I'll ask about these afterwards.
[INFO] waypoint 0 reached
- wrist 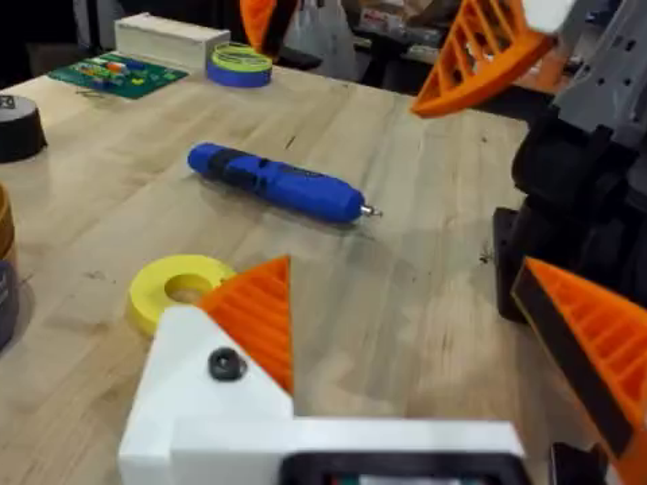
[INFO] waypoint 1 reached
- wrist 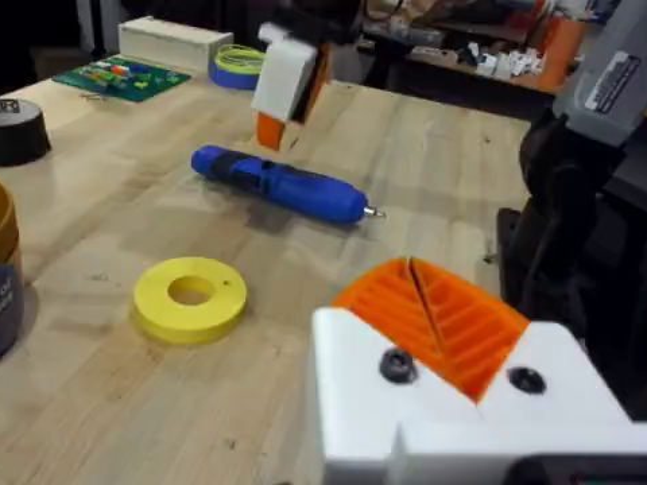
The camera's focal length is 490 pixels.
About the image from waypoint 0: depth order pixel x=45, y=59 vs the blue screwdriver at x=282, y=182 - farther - Pixel x=45, y=59.
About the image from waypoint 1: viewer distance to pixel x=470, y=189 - 0.651m.
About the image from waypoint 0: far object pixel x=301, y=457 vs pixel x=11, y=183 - Pixel x=11, y=183.
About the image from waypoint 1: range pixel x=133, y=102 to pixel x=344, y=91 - 0.381m.
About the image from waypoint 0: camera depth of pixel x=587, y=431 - 0.358m.
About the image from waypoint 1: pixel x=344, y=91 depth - 0.917m.
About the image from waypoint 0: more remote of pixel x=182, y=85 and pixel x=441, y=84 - Pixel x=182, y=85.
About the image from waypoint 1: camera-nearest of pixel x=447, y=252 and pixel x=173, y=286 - Pixel x=173, y=286.
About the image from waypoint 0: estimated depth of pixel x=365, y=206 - 0.527m.
